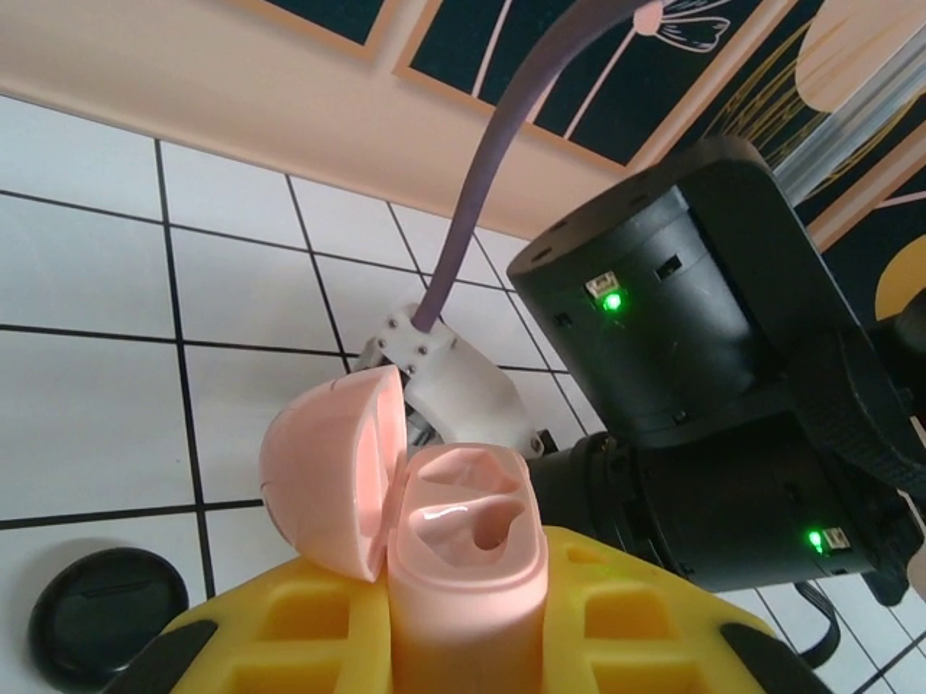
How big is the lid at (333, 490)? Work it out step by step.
Actual span ≈ 2.6 cm
Opposite edges: (333, 382), (333, 570)
Apparent span = 570 - 382 = 188 px
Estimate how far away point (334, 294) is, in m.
0.412
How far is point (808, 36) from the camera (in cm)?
62.1
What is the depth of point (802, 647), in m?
0.430
